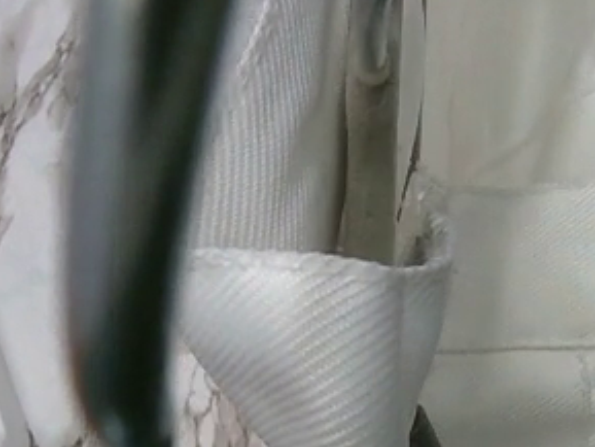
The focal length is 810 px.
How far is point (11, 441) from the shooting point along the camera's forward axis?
1.390ft

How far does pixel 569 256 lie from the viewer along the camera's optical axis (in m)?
0.145

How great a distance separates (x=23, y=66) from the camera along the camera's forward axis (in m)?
0.517

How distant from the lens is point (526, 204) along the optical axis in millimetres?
148

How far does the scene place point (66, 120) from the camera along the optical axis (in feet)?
1.629

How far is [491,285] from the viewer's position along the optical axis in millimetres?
149

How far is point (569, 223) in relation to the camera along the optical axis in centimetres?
14.5

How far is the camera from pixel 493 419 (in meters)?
0.150

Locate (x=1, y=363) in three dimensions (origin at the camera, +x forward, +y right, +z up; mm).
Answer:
(456, -159, -77)

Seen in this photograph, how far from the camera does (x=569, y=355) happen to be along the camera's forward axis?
145mm
